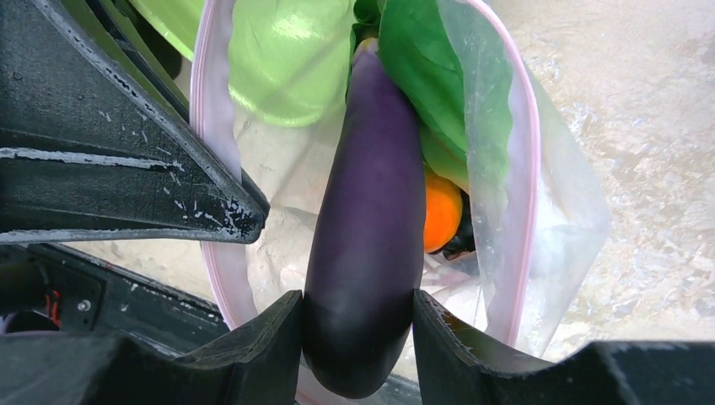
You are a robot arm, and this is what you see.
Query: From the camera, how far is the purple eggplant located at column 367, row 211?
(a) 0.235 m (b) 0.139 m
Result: (b)
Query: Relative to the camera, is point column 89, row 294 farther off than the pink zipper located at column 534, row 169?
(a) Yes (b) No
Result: (a)
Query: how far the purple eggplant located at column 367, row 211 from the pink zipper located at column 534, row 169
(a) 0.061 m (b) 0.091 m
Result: (a)
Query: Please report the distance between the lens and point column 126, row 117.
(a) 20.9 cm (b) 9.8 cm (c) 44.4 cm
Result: (b)
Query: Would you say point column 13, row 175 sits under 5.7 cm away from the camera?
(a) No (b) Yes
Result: (a)
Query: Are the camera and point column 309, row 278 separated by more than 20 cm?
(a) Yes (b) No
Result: (b)
